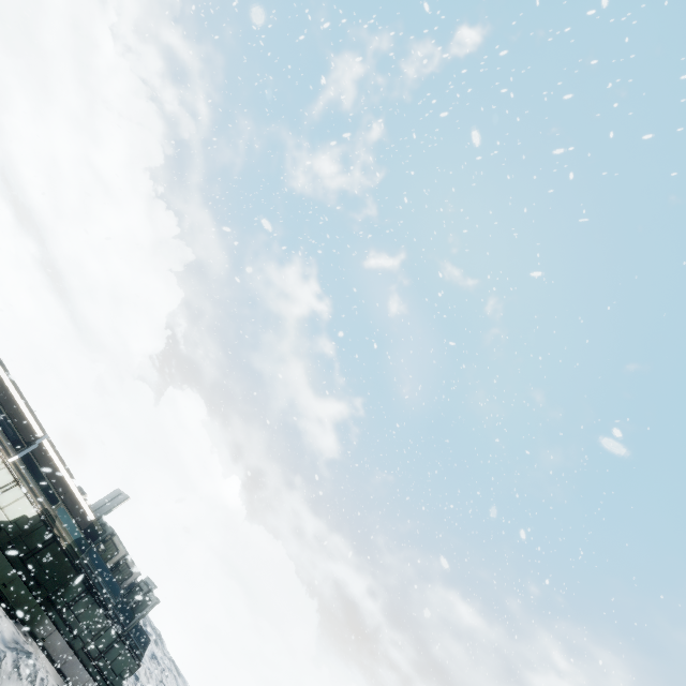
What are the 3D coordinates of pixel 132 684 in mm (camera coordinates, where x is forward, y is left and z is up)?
(27375, 16810, -27247)

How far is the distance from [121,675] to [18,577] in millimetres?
8500

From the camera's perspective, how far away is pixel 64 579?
18.3 meters

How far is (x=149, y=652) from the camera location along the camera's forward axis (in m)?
37.0

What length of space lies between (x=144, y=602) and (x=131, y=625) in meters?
1.43

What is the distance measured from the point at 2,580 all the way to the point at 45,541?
1981 mm

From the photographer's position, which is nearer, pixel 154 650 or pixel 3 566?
pixel 3 566

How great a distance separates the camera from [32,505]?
17734 millimetres

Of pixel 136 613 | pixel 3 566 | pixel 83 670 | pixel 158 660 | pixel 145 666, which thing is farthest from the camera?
pixel 158 660

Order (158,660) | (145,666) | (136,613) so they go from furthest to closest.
(158,660), (145,666), (136,613)

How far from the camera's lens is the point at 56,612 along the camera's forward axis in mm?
17922

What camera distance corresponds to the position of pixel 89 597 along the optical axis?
62.1 feet

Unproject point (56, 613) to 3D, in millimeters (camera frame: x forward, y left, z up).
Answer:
(17922, 14982, -14141)

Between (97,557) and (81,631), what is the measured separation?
3550mm

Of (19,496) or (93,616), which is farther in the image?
(93,616)

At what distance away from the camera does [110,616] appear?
19.8 m

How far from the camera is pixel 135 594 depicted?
75.0ft

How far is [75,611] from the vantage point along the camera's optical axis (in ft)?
60.6

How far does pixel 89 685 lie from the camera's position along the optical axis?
1855cm

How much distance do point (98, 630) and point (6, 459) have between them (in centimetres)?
1077

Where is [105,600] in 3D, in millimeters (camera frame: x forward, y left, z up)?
(19047, 13184, -14315)

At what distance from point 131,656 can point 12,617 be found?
6.94 meters

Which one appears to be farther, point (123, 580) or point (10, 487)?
point (123, 580)
